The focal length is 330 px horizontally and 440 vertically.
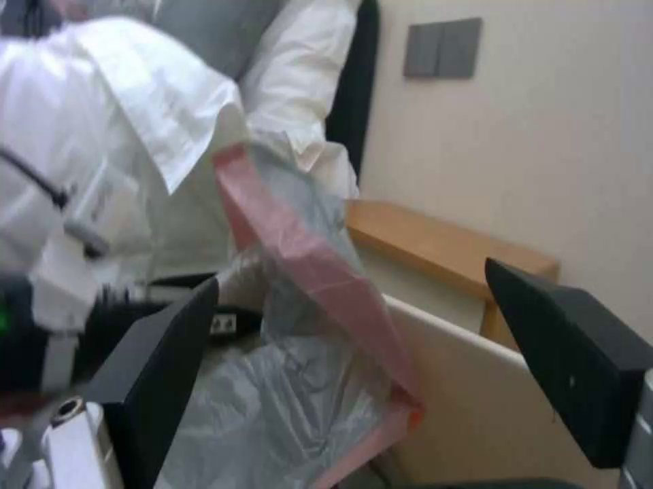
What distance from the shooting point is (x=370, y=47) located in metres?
0.843

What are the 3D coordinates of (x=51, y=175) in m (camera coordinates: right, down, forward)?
(-0.334, -0.065, 0.397)

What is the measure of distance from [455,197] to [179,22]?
66.1 centimetres

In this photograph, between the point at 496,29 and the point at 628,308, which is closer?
the point at 628,308

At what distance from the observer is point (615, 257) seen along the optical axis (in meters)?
0.542

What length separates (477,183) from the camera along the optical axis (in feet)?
2.284

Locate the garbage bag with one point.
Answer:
(286, 401)

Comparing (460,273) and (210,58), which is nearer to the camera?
(460,273)

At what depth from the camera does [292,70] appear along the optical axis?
0.756 meters

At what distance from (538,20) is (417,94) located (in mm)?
255

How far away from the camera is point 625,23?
525 millimetres

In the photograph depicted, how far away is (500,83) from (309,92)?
0.403 meters

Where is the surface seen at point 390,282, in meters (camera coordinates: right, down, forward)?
(0.090, 0.038, 0.467)

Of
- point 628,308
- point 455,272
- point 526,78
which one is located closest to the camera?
point 455,272

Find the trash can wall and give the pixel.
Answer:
(477, 401)

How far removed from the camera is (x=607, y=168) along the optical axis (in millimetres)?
546

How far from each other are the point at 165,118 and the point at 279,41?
0.433 metres

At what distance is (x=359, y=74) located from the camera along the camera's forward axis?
0.849 m

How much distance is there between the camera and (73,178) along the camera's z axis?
0.411m
